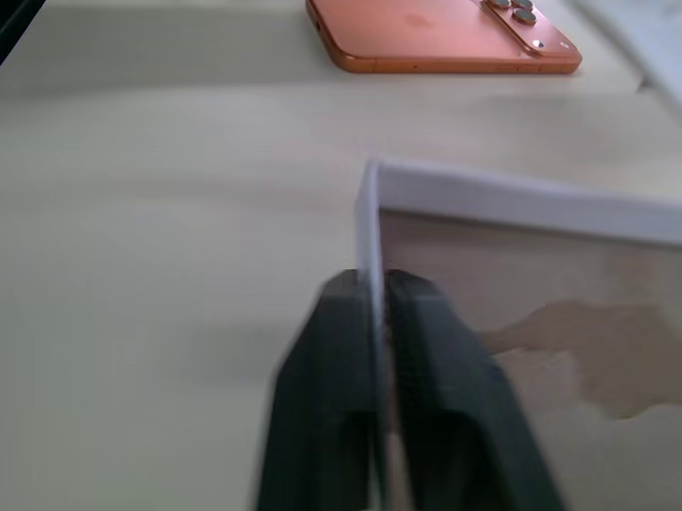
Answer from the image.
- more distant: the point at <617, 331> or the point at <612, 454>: The point at <617, 331>.
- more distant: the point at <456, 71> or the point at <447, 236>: The point at <456, 71>.
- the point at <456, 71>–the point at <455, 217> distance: 156 millimetres.
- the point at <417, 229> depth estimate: 118 millimetres.
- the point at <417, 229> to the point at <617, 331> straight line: 65 millimetres.
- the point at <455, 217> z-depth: 124 millimetres.
